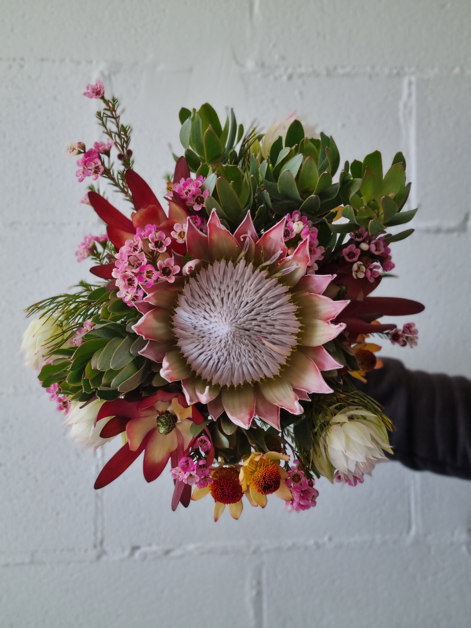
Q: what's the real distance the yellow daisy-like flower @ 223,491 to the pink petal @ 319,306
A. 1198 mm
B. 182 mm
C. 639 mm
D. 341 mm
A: B.
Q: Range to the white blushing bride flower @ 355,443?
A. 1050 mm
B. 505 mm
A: B.
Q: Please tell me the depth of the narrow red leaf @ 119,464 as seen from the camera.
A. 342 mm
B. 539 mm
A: B.
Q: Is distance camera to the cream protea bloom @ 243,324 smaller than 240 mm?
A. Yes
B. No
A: B.
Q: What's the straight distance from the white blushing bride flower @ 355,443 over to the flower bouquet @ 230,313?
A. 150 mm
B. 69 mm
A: A.
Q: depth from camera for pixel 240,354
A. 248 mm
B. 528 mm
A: B.
